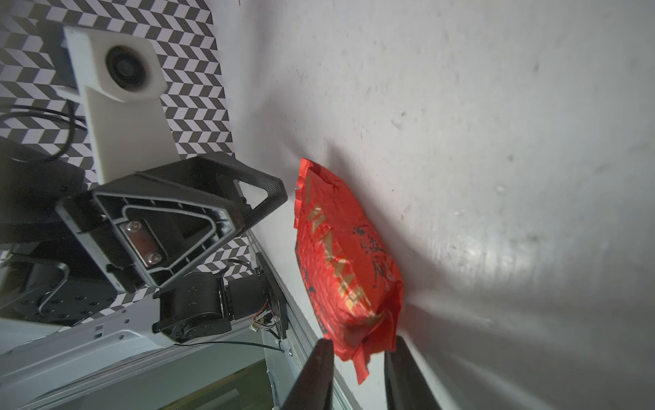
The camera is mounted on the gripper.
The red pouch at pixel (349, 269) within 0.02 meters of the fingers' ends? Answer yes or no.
no
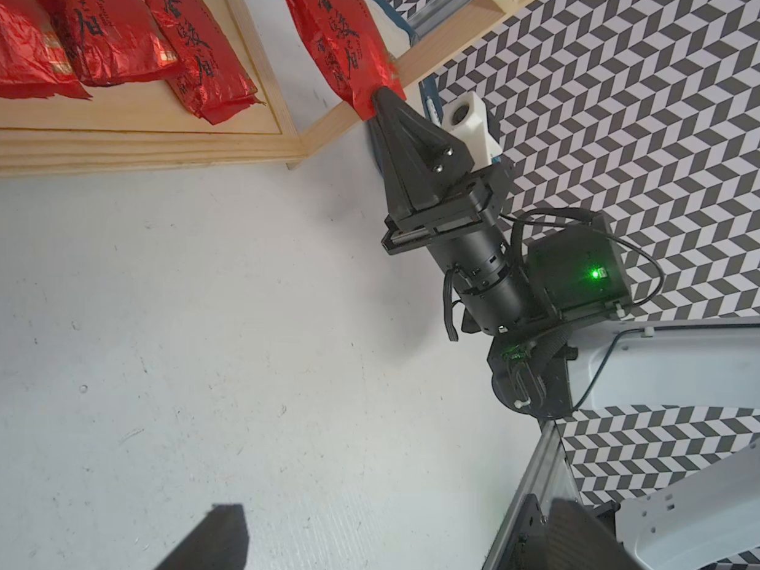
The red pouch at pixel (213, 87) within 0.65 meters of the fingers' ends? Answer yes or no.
yes
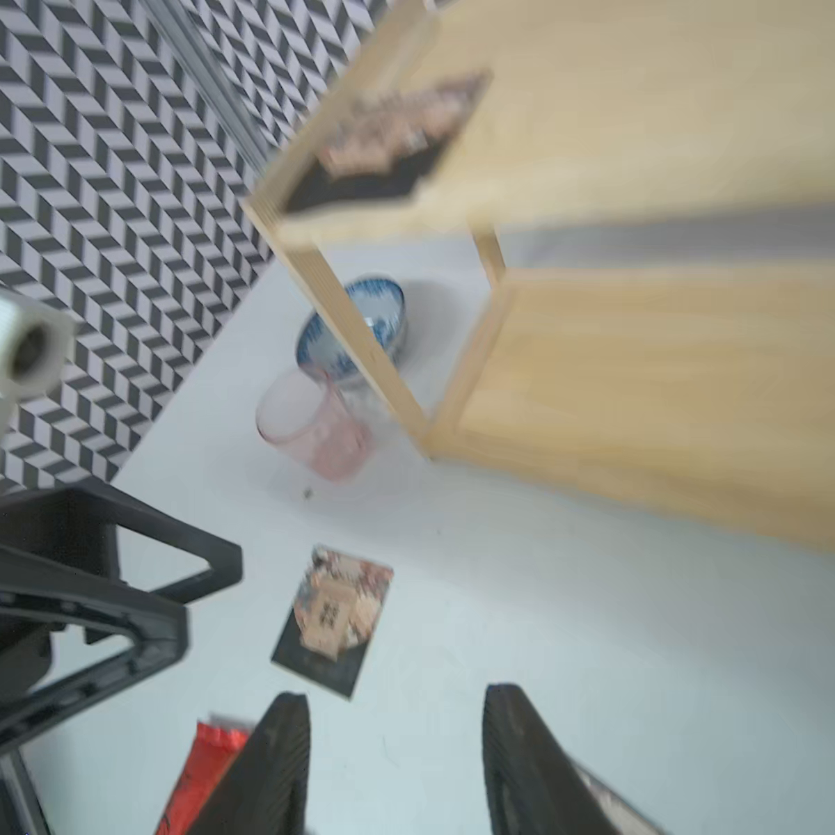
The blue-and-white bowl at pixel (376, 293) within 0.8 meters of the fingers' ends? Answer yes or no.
yes
